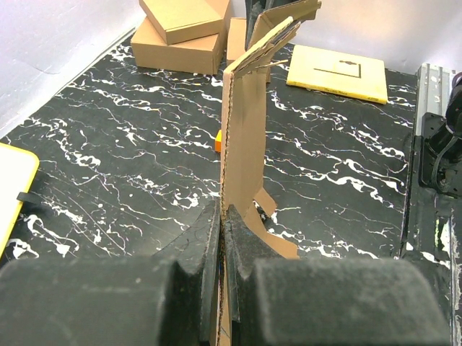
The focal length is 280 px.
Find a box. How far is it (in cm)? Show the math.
Position in the image: (180, 21)
Edges: (151, 22), (221, 22)
Apparent size = 221 - 151 = 70 px
True size ≈ 15.7 cm
Distance from the camera = focal length * true size / apparent size = 280 * 15.7 / 70 = 62.8 cm
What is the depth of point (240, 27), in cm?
67.2
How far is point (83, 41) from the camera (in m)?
0.64
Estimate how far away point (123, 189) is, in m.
0.47
